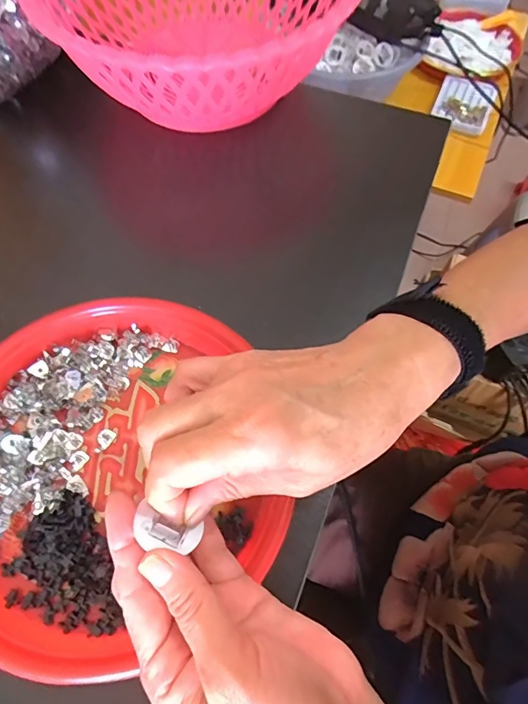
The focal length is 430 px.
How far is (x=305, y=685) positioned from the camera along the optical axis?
0.163m

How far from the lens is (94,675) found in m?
0.220

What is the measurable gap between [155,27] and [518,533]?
61.9 cm

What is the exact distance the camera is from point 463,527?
0.322 meters

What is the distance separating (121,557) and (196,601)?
4.0cm

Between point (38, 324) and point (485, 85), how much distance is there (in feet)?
2.868

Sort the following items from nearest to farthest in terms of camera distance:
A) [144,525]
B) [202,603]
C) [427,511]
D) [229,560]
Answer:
1. [202,603]
2. [144,525]
3. [229,560]
4. [427,511]

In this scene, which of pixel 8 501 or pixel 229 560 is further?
pixel 8 501

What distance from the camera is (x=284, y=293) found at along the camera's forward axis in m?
0.540

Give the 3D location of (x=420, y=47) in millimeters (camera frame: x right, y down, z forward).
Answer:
(262, -511, 770)

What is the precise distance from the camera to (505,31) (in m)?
1.005

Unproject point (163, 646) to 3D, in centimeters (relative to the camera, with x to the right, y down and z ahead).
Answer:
(-4.3, 12.6, 17.5)

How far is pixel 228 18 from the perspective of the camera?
53.4 cm

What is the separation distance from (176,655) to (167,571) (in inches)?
1.35

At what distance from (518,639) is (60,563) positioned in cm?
26.9

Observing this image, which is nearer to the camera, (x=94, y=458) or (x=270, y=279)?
(x=94, y=458)

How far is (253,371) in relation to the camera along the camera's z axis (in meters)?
0.186

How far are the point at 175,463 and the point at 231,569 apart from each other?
8.5 centimetres

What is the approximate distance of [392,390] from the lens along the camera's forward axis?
19.4cm

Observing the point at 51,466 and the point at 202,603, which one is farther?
the point at 51,466

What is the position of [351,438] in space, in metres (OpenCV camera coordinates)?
(0.037, 0.037, 0.182)

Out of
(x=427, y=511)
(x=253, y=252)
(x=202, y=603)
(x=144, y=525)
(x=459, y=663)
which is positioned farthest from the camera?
(x=253, y=252)

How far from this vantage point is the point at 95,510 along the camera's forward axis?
0.914 feet
